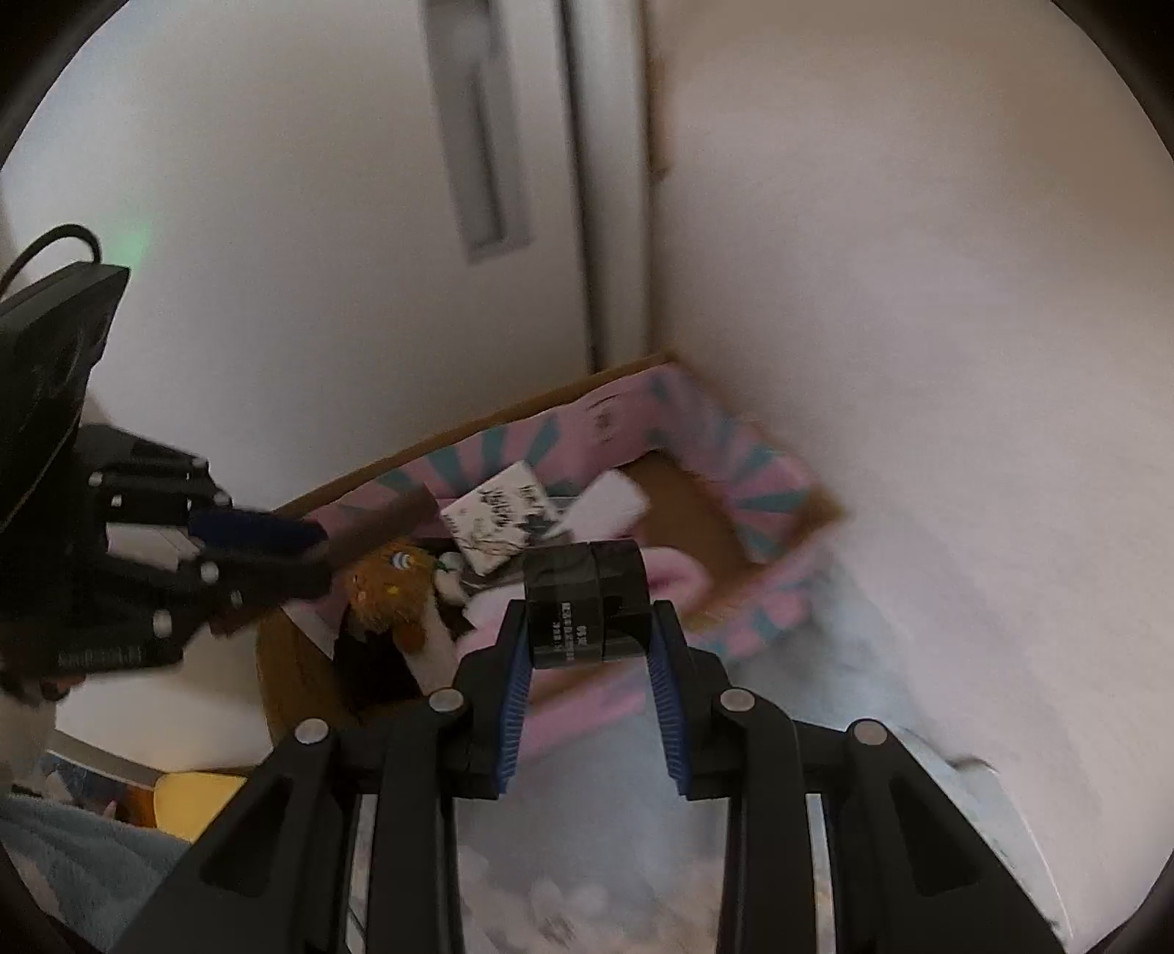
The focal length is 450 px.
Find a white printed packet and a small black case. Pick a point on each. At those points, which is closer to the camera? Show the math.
White printed packet: at (503, 525), depth ≈ 28.7 cm
Small black case: at (588, 602), depth ≈ 11.5 cm
Compare the depths: 11.5 < 28.7
Closer: small black case
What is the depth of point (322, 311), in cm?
24.5
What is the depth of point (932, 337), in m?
0.159
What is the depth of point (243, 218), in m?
0.168
